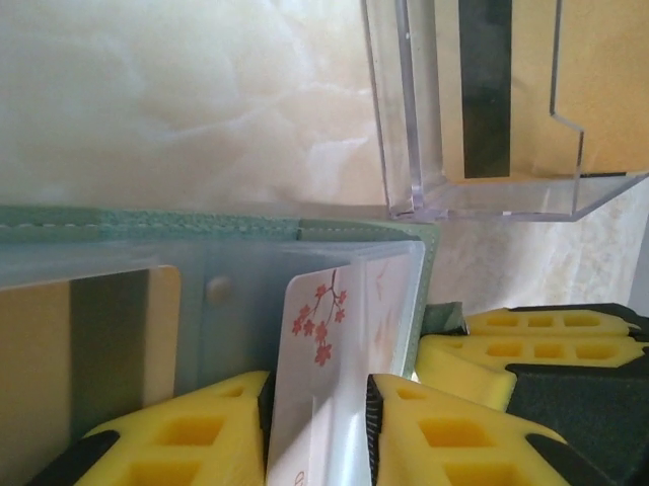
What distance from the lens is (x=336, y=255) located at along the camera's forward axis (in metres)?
0.095

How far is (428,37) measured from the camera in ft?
0.393

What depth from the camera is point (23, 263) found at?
0.189ft

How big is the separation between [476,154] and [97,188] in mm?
108

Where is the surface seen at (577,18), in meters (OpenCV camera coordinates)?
(0.064, -0.056, 0.098)

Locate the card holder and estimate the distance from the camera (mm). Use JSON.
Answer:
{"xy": [203, 225], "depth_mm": 82}

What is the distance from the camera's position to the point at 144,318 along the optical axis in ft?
0.225

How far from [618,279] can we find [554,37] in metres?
0.393

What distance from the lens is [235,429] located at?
64 millimetres

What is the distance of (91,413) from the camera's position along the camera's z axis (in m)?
0.064

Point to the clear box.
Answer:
(406, 122)

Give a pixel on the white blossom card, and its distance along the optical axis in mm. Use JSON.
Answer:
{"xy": [340, 314], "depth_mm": 92}

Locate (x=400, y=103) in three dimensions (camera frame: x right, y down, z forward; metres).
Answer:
(0.024, -0.042, 0.117)

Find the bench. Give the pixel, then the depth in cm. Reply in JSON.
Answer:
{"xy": [152, 101], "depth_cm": 7.1}

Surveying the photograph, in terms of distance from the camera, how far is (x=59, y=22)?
60 millimetres

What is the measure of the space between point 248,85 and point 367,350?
7.2cm

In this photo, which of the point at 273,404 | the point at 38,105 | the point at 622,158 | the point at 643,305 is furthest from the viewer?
the point at 643,305

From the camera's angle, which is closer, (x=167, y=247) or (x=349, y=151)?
(x=167, y=247)

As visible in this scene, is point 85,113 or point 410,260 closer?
point 85,113

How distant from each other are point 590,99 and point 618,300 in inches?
16.28

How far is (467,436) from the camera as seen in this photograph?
0.069 m
